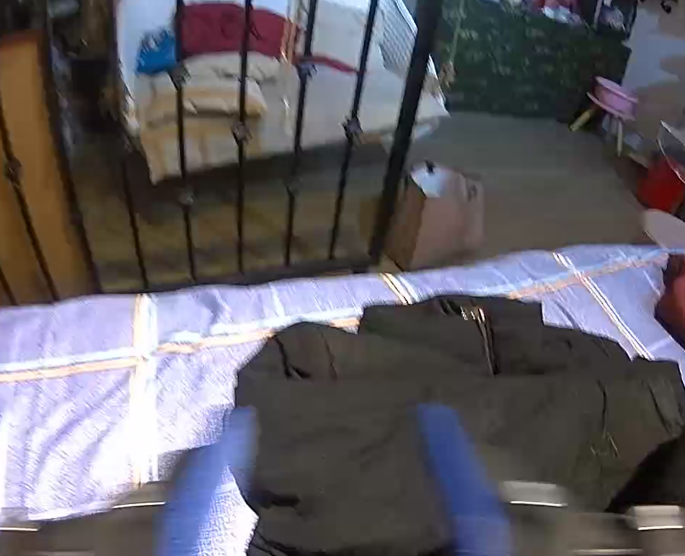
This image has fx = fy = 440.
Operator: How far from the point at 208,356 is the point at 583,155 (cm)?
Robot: It comes to 274.0 centimetres.
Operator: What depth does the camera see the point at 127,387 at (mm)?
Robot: It's 357 millimetres away.
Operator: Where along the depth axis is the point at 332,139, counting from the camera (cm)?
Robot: Maybe 134.2 centimetres.
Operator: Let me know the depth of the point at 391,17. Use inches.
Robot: The point at 391,17 sits about 64.8 inches away.
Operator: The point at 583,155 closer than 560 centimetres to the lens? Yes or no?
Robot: yes
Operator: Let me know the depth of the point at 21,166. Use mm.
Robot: Depth: 647 millimetres.
